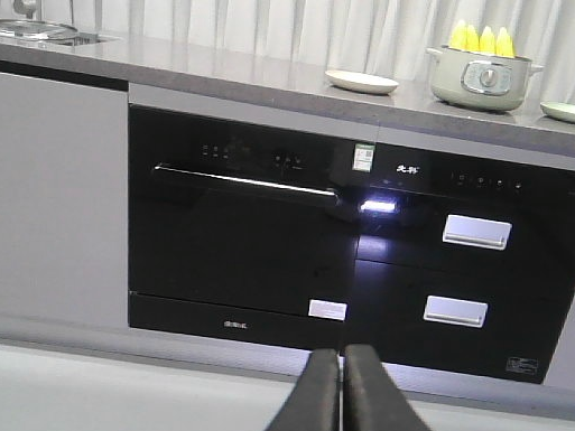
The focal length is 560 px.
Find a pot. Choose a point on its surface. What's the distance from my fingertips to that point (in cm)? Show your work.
Where the fingertips would meet: at (339, 384), depth: about 12.0 cm
Pot: at (484, 81), depth: about 132.2 cm
Forward = object depth - fingertip depth = 132.2 - 12.0 = 120.2 cm
Right of the fingertips: about 34.5 cm
Down from the fingertips: about -42.0 cm
Distance = sqrt(forward^2 + right^2 + down^2) = sqrt(120.2^2 + 34.5^2 + (-42.0)^2) = 131.9 cm
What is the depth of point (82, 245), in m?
1.474
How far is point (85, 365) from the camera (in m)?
1.600
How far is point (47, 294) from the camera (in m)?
1.542
